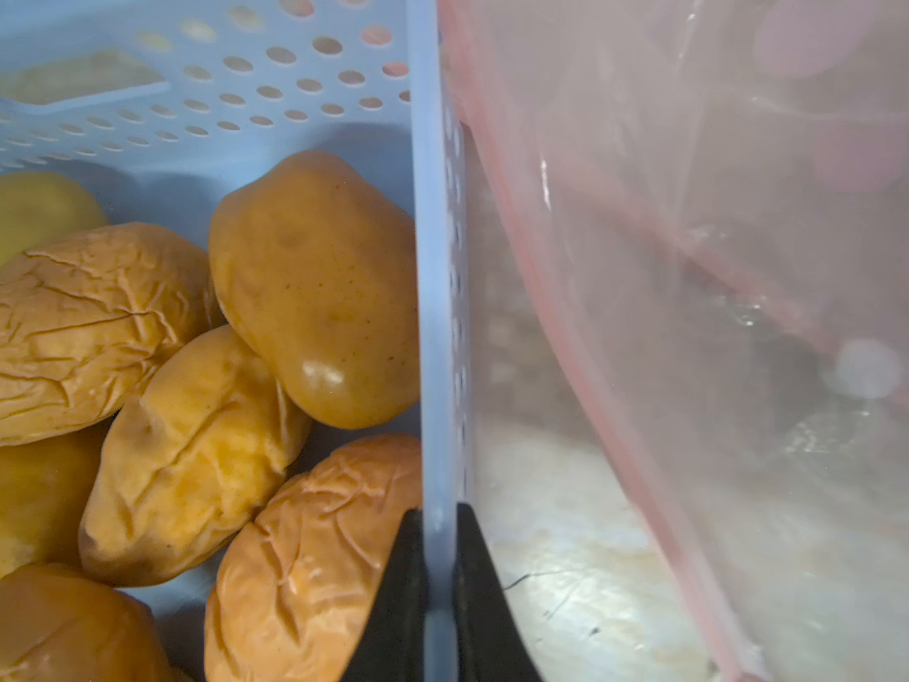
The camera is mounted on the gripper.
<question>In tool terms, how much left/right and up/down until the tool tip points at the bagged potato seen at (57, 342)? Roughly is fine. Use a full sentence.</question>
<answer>Aligning the claw with the bagged potato seen at (57, 342) in the gripper frame takes 12 centimetres to the left and 2 centimetres up.</answer>
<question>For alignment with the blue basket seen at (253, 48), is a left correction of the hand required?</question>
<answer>Yes</answer>
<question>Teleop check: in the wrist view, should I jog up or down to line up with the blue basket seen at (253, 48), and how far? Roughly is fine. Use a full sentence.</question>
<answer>Aligning the fingers with the blue basket seen at (253, 48), as seen in the wrist camera, takes a vertical move of 9 centimetres up.</answer>
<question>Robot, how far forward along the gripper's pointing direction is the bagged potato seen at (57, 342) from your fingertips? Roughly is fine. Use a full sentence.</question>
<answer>Counting only the direction the gripper points, the bagged potato seen at (57, 342) is ahead of the jaw tips by 5 centimetres.</answer>
